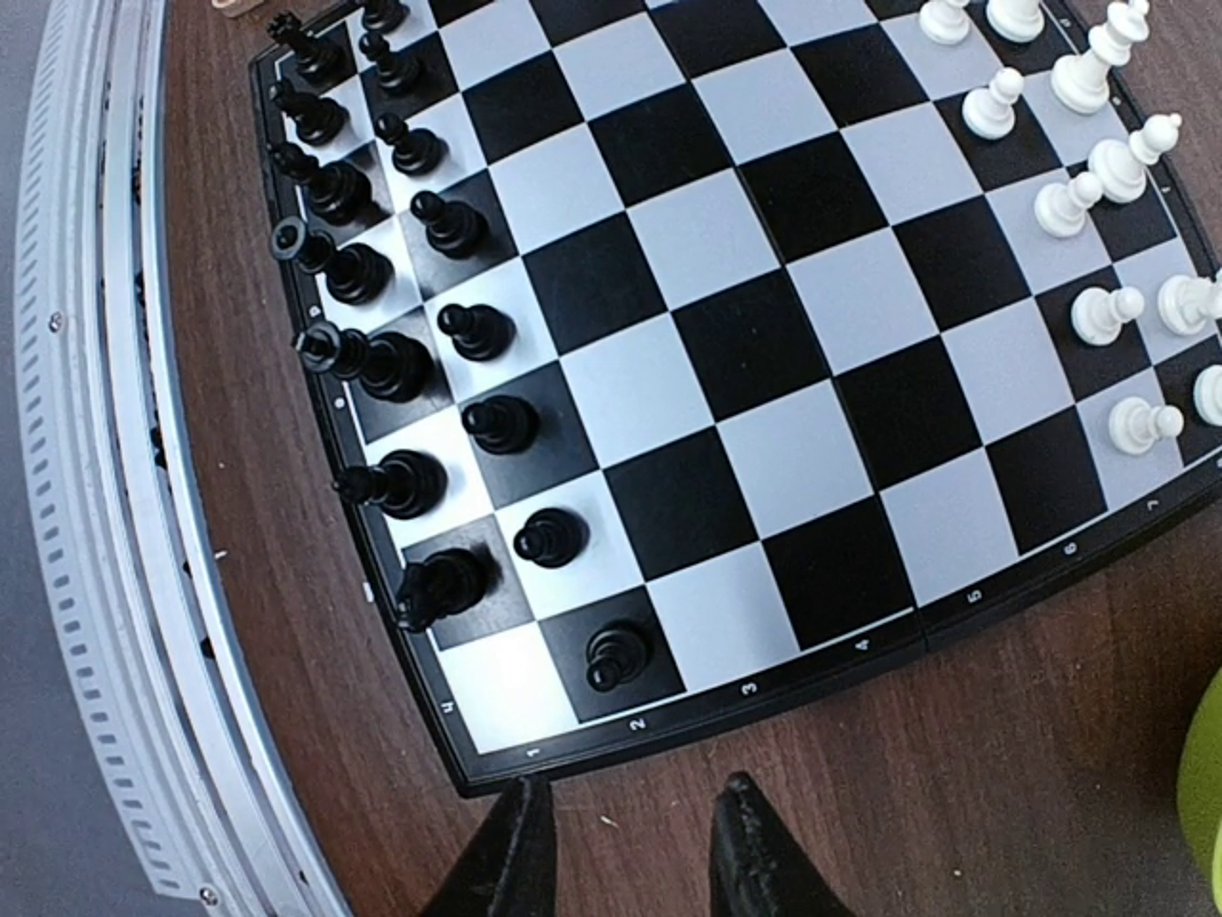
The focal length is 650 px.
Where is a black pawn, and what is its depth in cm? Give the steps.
Position in the image: (482, 333)
Opposite edges: (474, 360), (477, 306)
Span in the image = √((477 − 474)² + (360 − 306)²) = 54 px
Actual span ≈ 1.5 cm
Distance from the camera = focal length × actual span / span in the image = 650 × 1.5 / 54 = 18.1 cm
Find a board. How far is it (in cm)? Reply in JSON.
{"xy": [799, 362], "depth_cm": 16.0}
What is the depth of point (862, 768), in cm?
17.0
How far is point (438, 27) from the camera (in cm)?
18.1
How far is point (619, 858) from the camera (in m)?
0.18
